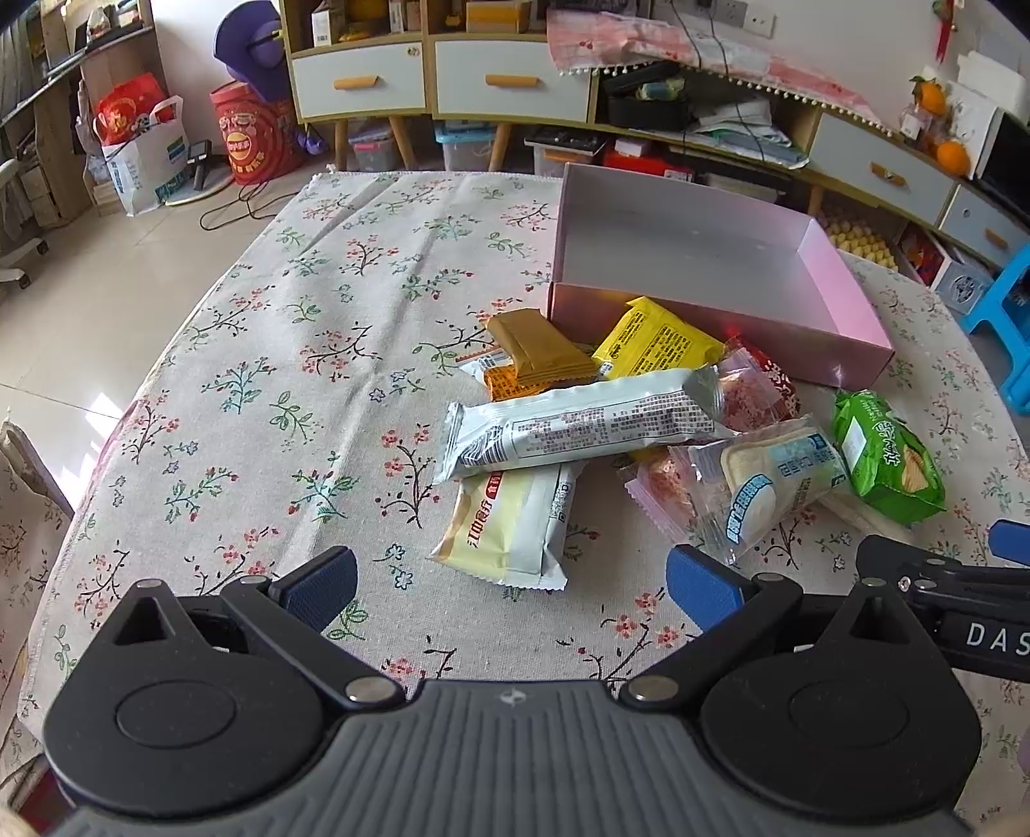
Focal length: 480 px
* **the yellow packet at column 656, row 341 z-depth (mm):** 238
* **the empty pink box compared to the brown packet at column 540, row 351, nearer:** brown packet
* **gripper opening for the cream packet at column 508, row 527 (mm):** 51
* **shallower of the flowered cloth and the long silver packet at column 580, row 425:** long silver packet
